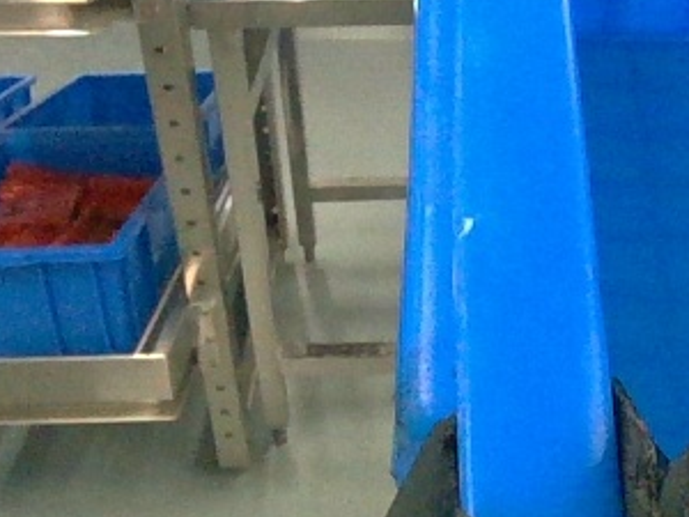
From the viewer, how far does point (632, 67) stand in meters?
0.309

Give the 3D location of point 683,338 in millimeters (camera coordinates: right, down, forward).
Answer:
(97, 23, 259)

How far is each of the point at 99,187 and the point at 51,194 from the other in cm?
7.4

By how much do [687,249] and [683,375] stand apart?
0.141ft

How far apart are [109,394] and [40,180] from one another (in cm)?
47.8

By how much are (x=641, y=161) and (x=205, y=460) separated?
1.378m

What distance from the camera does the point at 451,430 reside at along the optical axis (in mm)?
89

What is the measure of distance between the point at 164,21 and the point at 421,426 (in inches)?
41.97

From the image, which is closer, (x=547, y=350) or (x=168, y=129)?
(x=547, y=350)

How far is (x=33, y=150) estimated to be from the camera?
1642 millimetres

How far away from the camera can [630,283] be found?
0.885 feet

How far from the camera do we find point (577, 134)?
0.105 m

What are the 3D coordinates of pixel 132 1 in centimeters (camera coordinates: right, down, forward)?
(-23.6, -29.2, 108.3)

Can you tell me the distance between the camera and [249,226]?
1343mm

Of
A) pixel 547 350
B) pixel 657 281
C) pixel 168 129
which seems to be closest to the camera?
pixel 547 350

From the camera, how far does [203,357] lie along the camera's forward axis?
1397 millimetres

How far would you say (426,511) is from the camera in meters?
0.078

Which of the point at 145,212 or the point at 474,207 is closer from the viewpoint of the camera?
the point at 474,207

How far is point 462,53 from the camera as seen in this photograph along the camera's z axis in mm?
113

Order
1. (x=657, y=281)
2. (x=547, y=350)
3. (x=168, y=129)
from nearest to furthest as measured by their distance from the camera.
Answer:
1. (x=547, y=350)
2. (x=657, y=281)
3. (x=168, y=129)

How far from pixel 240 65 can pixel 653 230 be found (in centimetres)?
99.8

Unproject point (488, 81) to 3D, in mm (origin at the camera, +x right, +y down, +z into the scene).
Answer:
(17, -21, 110)

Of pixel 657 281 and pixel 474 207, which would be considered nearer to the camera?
pixel 474 207
